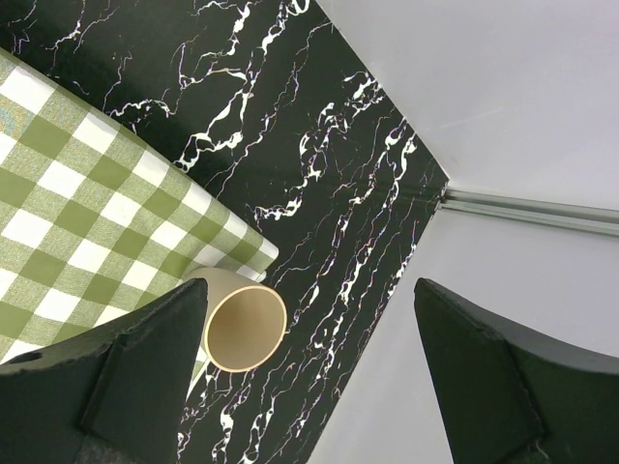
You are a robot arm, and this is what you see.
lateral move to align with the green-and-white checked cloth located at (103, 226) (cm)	left by 18.0
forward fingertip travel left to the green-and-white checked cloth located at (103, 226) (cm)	13.7
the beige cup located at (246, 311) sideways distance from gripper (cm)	left by 6.4
